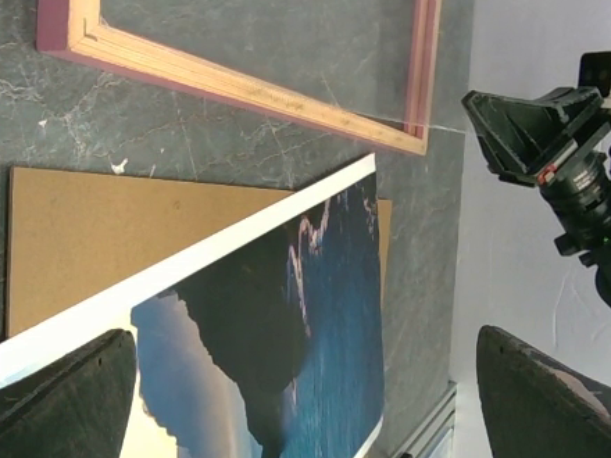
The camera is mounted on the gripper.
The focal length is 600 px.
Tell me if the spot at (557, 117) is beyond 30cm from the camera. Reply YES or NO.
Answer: YES
